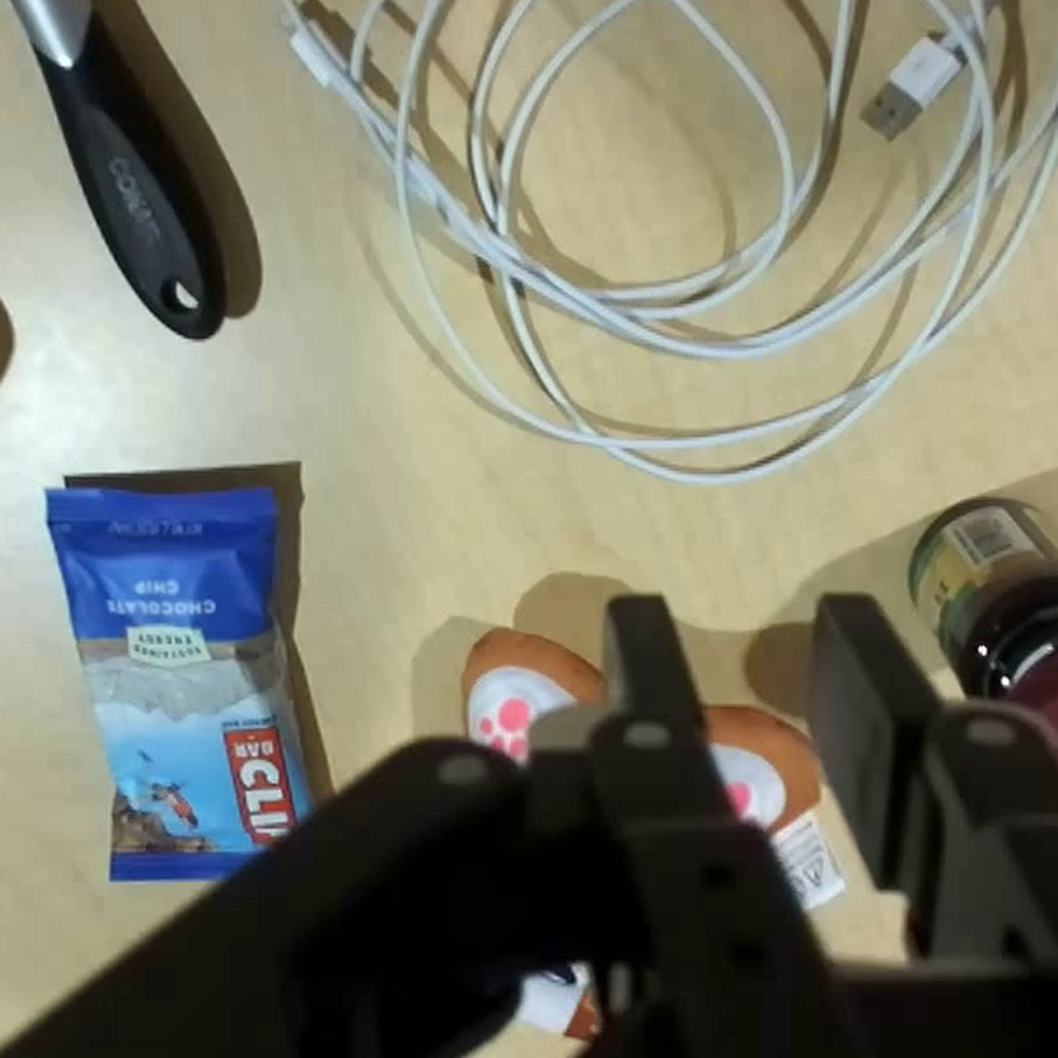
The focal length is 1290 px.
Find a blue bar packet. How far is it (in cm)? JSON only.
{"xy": [164, 553], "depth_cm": 38.7}
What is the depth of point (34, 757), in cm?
44.0
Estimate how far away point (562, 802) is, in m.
0.12
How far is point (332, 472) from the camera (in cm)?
39.6
